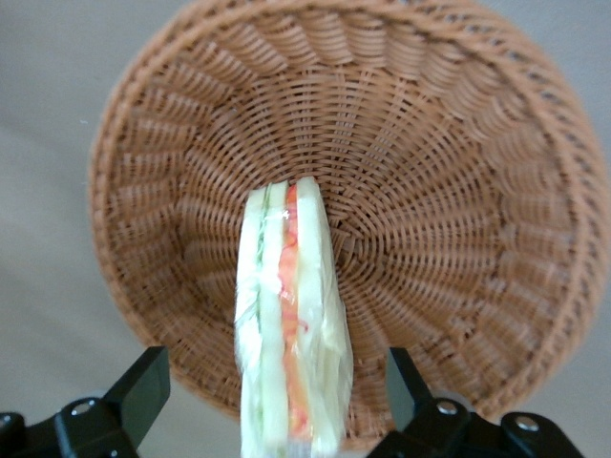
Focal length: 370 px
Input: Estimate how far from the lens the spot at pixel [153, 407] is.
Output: 133 millimeters
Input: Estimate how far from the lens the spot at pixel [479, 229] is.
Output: 230 millimeters
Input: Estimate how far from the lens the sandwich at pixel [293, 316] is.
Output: 189 millimeters
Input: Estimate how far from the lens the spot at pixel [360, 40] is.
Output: 187 millimeters
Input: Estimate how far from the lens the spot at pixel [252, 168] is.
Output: 242 millimeters
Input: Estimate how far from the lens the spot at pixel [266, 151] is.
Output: 236 millimeters
